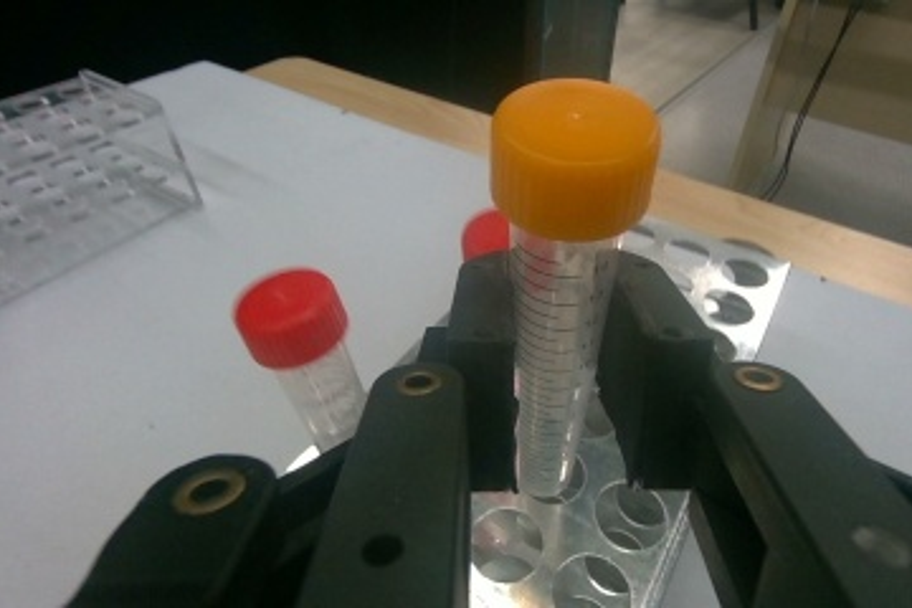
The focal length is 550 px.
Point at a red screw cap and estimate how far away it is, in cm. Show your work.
Position in the image: (290, 317)
Opposite edges: (244, 341), (337, 294)
Span in pixels = √((337 − 244)² + (341 − 294)²) = 104 px
True span ≈ 2.0 cm
Depth = focal length × true span / span in pixels = 550 × 2.0 / 104 = 10.6 cm
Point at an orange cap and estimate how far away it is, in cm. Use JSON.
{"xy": [548, 158], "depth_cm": 6.3}
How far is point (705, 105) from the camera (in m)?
2.183
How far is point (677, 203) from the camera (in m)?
0.420
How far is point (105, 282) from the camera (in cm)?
31.2
